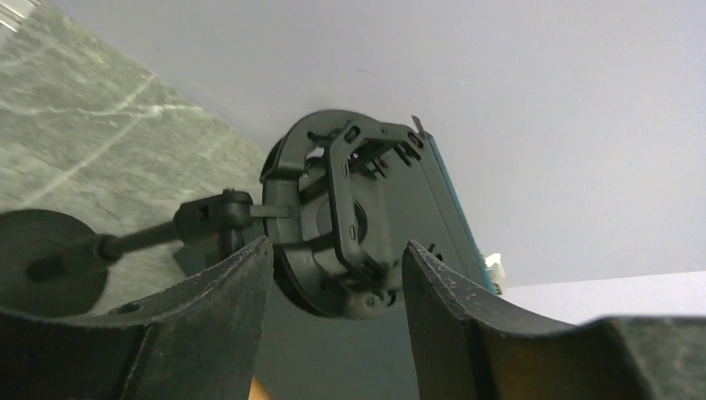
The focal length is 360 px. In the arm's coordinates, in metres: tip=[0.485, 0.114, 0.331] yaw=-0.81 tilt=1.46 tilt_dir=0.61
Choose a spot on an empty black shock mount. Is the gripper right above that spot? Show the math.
Empty black shock mount: at (346, 217)
Going straight down, the gripper lands at: (328, 246)
Offset right in the image ≈ 0.004 m
Offset up in the image ≈ 0.013 m
Image right, in the arm's axes = (cos(yaw), sin(yaw)) = (cos(-0.81), sin(-0.81)) = (0.689, -0.724)
Image up, in the arm's axes = (-sin(yaw), cos(yaw)) = (0.724, 0.689)
Move = offset right · image right + offset up · image up = 0.004 · (0.689, -0.724) + 0.013 · (0.724, 0.689) = (0.012, 0.006) m
Goal = tip + move = (0.485, 0.114) + (0.012, 0.006) = (0.497, 0.120) m
Distance to move = √(0.012² + 0.006²) = 0.013 m
Lined up (within 0.02 m)? 0.013 < 0.02, so yes
